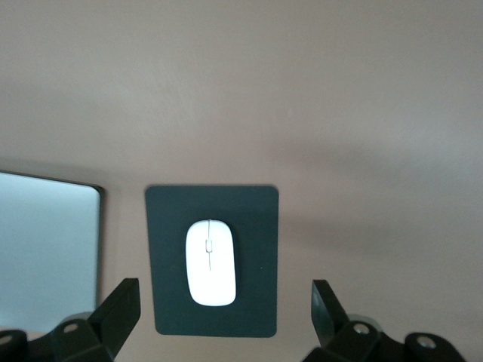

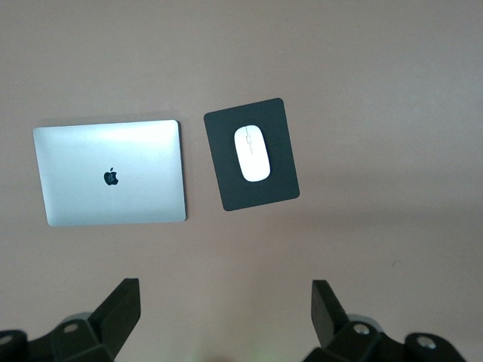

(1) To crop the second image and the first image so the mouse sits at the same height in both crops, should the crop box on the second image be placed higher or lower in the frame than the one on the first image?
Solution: higher
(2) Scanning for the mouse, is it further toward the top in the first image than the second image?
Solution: no
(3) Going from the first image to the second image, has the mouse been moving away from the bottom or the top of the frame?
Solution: the bottom
